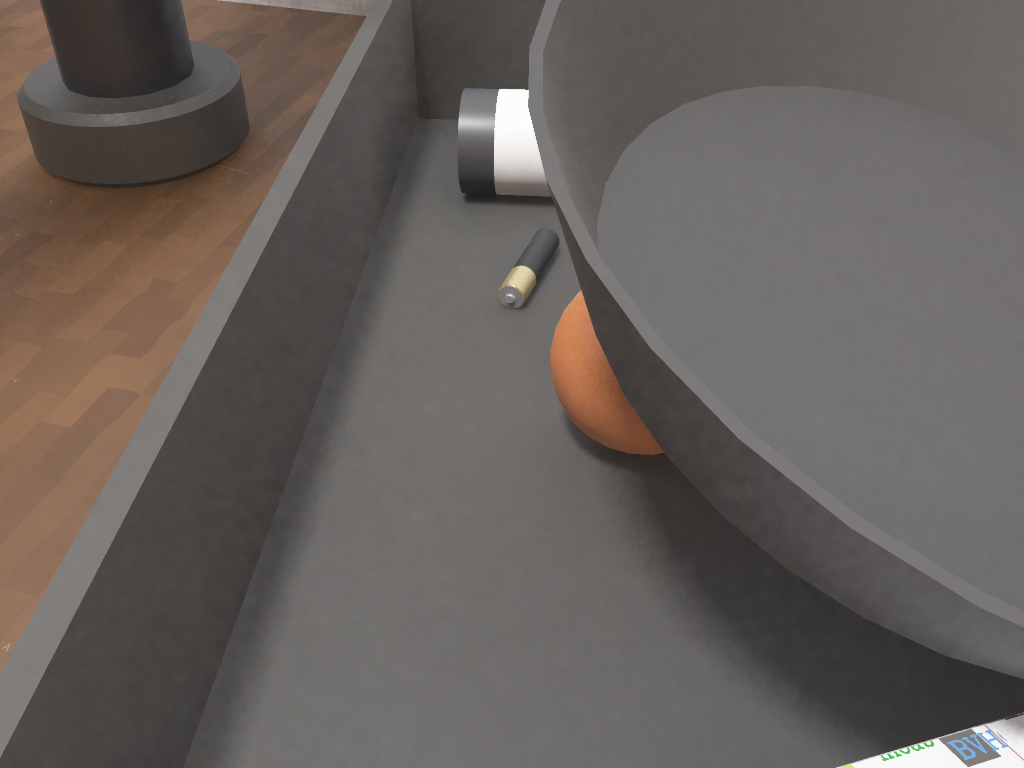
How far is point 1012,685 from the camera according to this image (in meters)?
0.254

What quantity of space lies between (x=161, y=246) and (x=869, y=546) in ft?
1.123

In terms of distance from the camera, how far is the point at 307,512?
0.301 m

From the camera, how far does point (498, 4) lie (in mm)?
475

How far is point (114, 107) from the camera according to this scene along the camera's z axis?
1.467 feet

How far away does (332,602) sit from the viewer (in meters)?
0.275

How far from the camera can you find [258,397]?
27.9 cm

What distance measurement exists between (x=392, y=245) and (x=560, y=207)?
0.241 metres

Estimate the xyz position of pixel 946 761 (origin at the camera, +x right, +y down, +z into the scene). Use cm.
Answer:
(7.4, 6.4, 17.6)

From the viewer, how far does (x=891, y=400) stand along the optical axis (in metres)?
0.234

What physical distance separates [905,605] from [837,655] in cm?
9.4

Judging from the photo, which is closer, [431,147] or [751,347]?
[751,347]

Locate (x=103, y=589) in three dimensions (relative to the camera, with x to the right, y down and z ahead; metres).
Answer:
(-0.076, 0.038, 0.192)

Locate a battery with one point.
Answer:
(528,268)

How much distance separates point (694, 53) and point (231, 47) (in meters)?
0.390

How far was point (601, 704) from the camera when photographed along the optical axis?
0.820 ft

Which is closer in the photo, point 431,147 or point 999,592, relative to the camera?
point 999,592

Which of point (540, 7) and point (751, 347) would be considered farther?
point (540, 7)
